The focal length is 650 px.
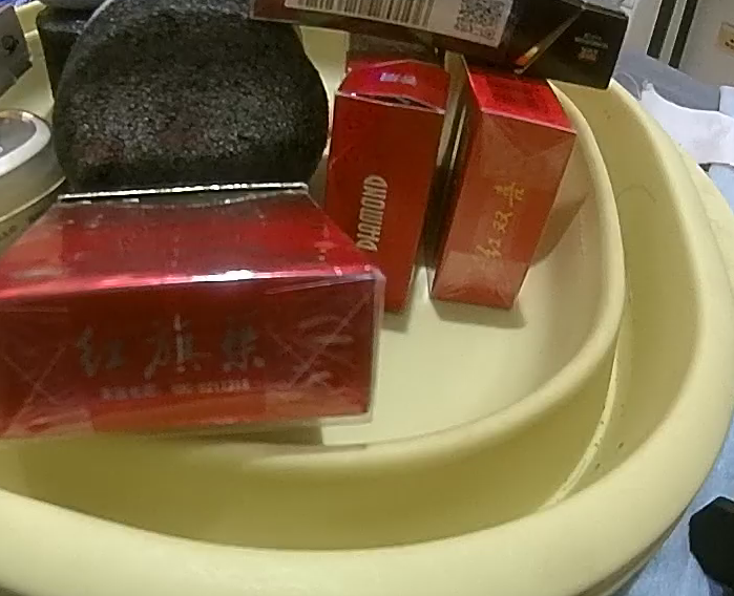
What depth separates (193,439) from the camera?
90mm

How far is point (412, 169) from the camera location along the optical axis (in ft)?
0.444

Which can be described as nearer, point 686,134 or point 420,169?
point 420,169

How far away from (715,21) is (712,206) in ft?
6.480

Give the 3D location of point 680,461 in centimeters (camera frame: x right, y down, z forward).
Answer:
(5.6, 2.5, 10.2)

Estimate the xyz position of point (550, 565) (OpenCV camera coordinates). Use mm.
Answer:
(26, 35, 82)

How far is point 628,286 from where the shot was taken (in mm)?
159

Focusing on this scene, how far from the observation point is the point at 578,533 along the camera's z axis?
8.7 centimetres

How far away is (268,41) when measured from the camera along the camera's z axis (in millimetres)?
138

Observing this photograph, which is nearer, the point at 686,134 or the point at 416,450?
the point at 416,450

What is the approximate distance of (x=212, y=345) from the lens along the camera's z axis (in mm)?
82

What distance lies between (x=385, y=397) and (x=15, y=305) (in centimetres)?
8.6

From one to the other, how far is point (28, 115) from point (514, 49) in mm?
127

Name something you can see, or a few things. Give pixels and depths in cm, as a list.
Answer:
- red box [172, 338]: 8.0 cm
- pale yellow basin [277, 590]: 6.9 cm
- dark rounded sponge [188, 97]: 13.9 cm
- black pack [435, 7]: 13.7 cm

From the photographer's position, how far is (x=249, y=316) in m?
0.082

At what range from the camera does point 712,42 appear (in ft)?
5.577

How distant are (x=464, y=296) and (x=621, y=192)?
6.1cm

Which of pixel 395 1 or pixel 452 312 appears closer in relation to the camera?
pixel 395 1
